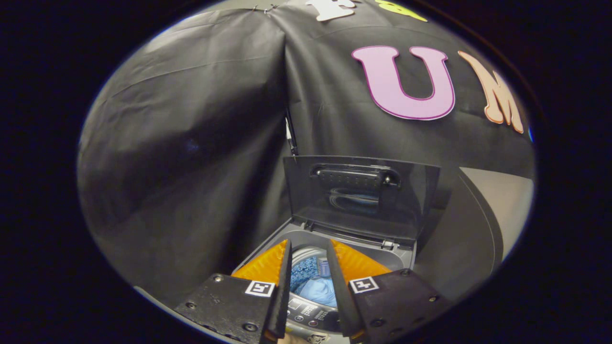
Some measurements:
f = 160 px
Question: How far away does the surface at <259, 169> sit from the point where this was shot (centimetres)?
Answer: 46.9

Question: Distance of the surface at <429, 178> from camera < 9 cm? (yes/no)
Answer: No.

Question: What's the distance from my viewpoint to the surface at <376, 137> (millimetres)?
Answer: 430

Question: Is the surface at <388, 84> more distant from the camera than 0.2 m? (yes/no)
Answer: Yes.

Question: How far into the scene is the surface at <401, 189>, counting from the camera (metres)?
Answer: 0.251

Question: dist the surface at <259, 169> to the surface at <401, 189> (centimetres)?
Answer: 39.4

